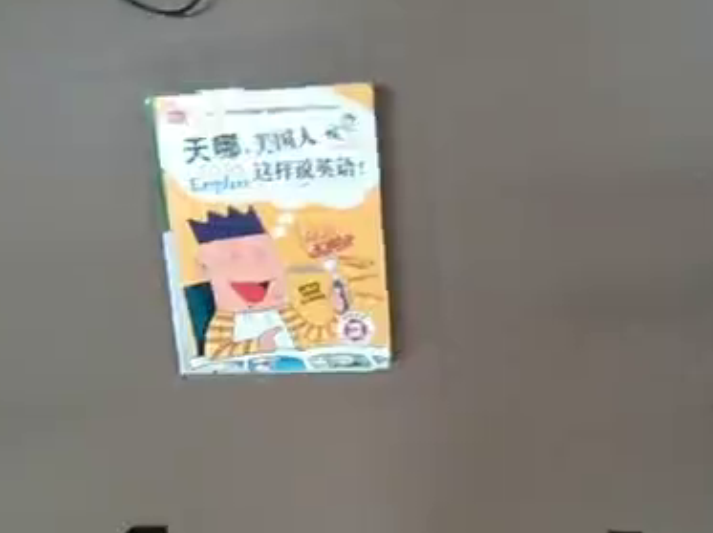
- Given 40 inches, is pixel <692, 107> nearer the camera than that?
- yes
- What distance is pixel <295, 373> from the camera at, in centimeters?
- 66.7 centimeters
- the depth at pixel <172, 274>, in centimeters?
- 64.0 centimeters
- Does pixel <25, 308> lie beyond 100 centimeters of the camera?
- no
